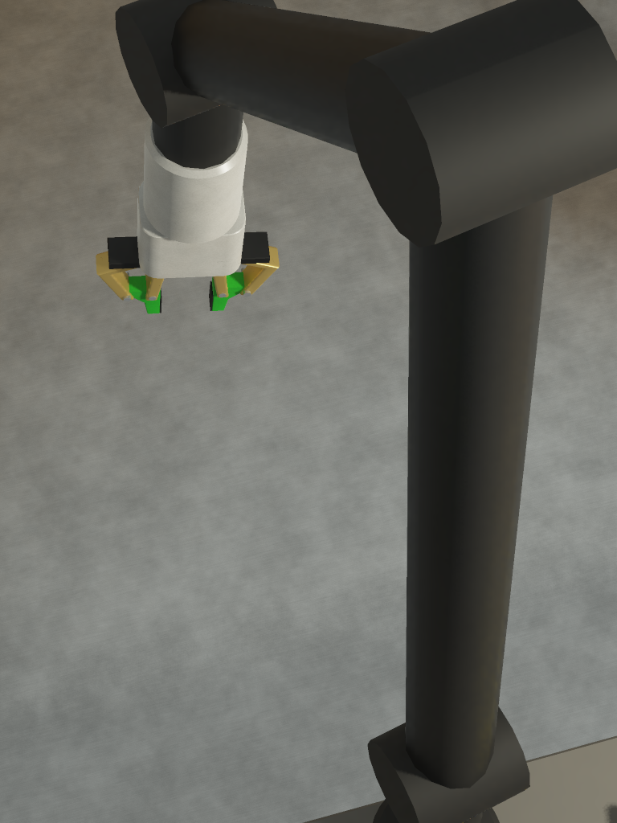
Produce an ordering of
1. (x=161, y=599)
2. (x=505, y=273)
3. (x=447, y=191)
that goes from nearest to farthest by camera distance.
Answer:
(x=447, y=191), (x=505, y=273), (x=161, y=599)

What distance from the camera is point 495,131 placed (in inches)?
18.51

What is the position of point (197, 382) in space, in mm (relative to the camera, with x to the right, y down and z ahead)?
(-144, -37, 2121)

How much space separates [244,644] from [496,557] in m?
1.27

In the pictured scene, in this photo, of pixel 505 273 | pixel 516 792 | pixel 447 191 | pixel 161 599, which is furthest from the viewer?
pixel 161 599

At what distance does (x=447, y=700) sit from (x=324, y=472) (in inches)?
50.61

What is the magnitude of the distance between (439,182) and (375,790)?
1.43 m

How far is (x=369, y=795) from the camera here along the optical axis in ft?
5.94

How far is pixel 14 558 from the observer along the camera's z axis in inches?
78.03

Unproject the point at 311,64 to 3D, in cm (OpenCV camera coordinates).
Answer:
(0.1, -12.3, 58.2)

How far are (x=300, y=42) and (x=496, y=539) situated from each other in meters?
0.21

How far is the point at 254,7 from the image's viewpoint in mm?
694

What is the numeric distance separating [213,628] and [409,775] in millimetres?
1106

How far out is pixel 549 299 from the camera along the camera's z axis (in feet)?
7.18

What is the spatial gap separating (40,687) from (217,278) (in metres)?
1.03

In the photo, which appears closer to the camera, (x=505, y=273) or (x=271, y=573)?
(x=505, y=273)

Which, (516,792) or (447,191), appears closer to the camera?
(447,191)

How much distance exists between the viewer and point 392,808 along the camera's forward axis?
2.891ft

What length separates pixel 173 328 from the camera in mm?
2171

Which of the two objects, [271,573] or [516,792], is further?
[271,573]

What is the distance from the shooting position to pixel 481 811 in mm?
853

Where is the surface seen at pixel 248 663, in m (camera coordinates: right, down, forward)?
(-0.069, 0.292, 1.900)

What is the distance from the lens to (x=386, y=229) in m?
2.26
